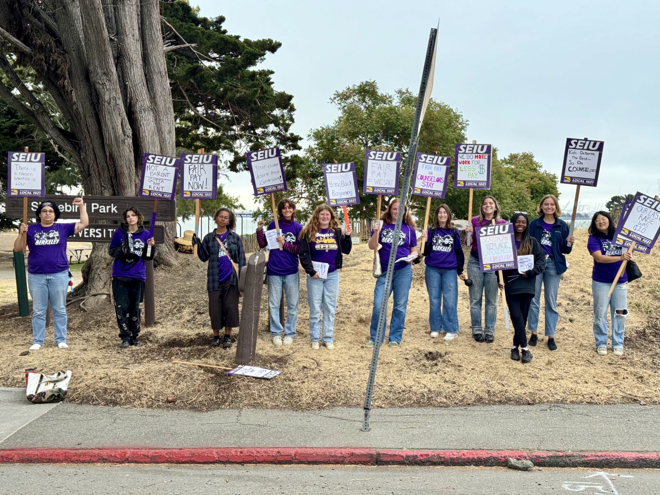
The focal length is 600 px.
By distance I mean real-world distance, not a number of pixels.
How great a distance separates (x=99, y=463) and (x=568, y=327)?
22.9 feet

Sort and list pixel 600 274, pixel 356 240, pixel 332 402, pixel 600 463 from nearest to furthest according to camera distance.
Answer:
pixel 600 463, pixel 332 402, pixel 600 274, pixel 356 240

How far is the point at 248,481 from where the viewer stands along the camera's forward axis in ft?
14.5

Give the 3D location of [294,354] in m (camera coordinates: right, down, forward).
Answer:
(-0.44, 1.32, 7.36)

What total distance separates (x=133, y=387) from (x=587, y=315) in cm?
724

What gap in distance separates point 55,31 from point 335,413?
9769mm

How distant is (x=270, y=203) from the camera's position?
27.7 m

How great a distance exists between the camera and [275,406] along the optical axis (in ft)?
19.2

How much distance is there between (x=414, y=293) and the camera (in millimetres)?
11164

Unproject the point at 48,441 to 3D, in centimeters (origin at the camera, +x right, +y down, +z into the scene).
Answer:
(-236, 162, 498)

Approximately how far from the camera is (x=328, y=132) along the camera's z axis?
2862 centimetres

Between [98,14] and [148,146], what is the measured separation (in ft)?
8.15

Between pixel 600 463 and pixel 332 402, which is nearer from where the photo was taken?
pixel 600 463

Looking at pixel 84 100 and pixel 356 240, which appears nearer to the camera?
pixel 84 100

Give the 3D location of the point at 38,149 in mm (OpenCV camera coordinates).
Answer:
(-11526, -3886, 23516)

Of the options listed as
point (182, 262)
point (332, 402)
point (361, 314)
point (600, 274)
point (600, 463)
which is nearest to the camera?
point (600, 463)

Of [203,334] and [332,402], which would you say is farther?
[203,334]

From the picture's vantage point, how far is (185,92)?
16.7m

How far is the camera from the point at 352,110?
2903 cm

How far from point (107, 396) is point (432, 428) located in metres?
3.28

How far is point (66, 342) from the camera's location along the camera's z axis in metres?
8.12

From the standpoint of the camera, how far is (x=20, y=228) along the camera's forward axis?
7.83 meters

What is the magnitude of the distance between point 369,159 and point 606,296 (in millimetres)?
3518
